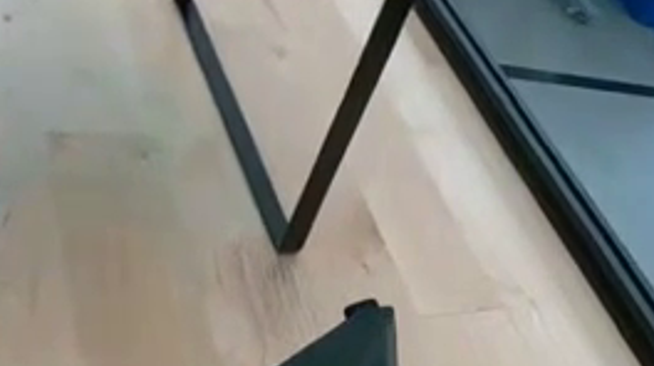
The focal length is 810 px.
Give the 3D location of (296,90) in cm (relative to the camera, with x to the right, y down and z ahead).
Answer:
(-1.5, -5.2, 45.9)

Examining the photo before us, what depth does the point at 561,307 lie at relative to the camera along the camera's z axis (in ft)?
1.277

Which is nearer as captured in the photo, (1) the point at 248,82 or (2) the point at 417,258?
(2) the point at 417,258

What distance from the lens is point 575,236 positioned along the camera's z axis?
432mm

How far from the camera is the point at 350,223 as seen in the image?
388 millimetres

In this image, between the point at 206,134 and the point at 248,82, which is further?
the point at 248,82

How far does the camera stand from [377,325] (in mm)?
95

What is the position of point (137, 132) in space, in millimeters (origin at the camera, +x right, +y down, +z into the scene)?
(-85, -23, 391)

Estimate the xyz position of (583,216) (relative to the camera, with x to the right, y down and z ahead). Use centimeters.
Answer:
(14.7, 1.9, 43.9)

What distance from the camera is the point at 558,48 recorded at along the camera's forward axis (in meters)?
2.642

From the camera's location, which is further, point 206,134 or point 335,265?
point 206,134

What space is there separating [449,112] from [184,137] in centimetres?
17.6

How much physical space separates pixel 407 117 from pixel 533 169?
82 millimetres

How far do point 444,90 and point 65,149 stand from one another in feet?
0.802

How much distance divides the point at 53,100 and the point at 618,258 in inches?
11.64

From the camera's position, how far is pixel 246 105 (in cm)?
43.3

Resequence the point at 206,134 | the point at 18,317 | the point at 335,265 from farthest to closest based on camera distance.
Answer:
the point at 206,134, the point at 335,265, the point at 18,317

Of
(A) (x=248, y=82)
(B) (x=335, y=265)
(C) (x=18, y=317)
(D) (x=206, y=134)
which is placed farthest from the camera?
(A) (x=248, y=82)

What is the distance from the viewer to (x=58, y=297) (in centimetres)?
31.0

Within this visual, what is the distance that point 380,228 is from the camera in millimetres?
393

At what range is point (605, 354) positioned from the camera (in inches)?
14.75

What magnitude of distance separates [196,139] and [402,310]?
0.131 metres

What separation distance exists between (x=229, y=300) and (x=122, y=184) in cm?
7.4
